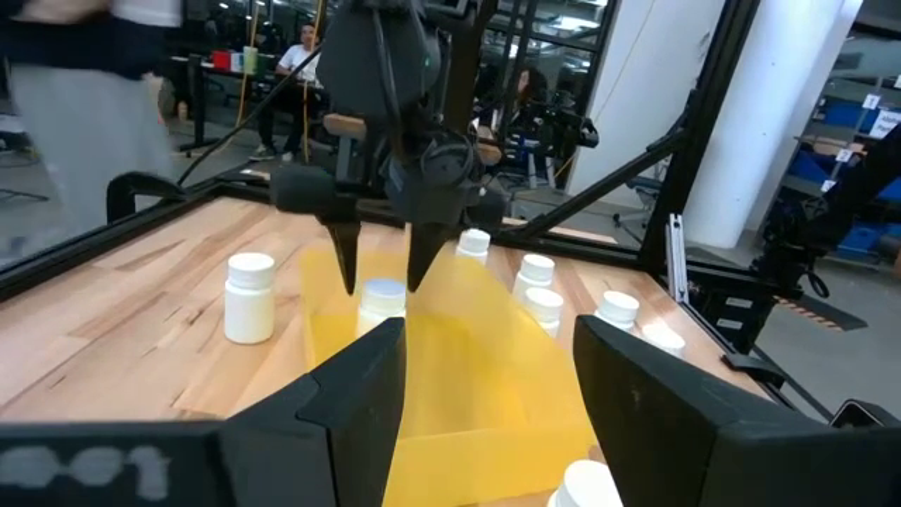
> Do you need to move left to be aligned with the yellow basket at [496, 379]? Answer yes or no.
No.
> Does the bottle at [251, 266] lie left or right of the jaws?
Left.
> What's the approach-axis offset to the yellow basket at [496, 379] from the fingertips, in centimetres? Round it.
25 centimetres.
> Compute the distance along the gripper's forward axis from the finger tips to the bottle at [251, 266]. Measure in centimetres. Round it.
25 centimetres.
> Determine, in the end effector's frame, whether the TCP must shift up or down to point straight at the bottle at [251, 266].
Down.
